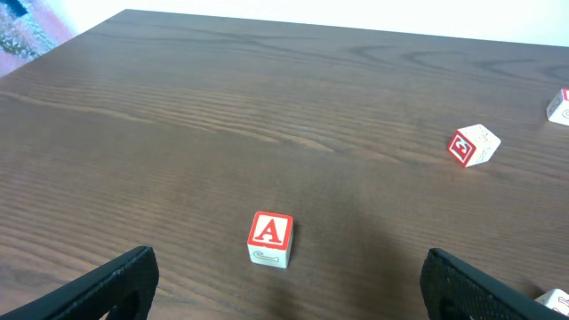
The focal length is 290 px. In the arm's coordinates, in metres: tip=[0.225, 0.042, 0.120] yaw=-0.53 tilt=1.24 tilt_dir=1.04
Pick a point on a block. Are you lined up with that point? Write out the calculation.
Block: pixel (269, 243)
Going straight down, the gripper lands: below the picture
Error right in the picture ~ -0.012 m
Error up in the picture ~ 0.064 m
Picture right, in the arm's axes = (cos(yaw), sin(yaw)) = (cos(-0.53), sin(-0.53)) = (0.863, -0.506)
Picture up, in the arm's axes = (-sin(yaw), cos(yaw)) = (0.506, 0.863)
Move = error right * picture right + error up * picture up = -0.012 * (0.863, -0.506) + 0.064 * (0.506, 0.863) = (0.022, 0.061) m
Target = tip + move = (0.225, 0.042) + (0.022, 0.061) = (0.247, 0.103) m
Length of the move = sqrt(0.022**2 + 0.061**2) = 0.065 m
Lined up (within 0.02 m)? 0.065 >= 0.02, so no
